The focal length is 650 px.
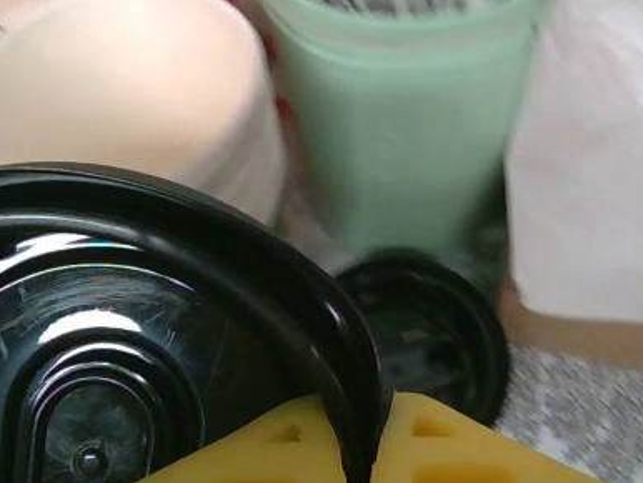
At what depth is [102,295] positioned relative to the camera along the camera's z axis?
0.094 meters

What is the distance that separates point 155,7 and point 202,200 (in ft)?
0.471

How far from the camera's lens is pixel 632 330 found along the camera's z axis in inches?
9.52

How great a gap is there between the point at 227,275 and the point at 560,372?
240 millimetres

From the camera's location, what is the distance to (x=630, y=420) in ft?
0.895

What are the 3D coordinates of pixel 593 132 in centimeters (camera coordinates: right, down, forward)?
(12.2, -4.9, 28.4)

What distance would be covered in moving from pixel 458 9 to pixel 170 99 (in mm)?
94

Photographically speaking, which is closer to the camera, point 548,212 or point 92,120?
point 92,120

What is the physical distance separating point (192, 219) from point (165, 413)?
0.036 metres

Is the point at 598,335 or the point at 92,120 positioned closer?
the point at 92,120

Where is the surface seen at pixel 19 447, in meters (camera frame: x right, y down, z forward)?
(-0.044, 0.030, 0.100)

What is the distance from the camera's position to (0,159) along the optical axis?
18.7cm

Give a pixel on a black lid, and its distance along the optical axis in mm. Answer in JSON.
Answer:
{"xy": [62, 368], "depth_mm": 98}

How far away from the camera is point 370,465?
74mm

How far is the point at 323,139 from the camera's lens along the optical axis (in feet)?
0.821

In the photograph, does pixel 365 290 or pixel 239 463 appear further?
pixel 365 290

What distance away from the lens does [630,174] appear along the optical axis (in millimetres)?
275

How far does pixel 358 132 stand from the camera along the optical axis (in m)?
0.232
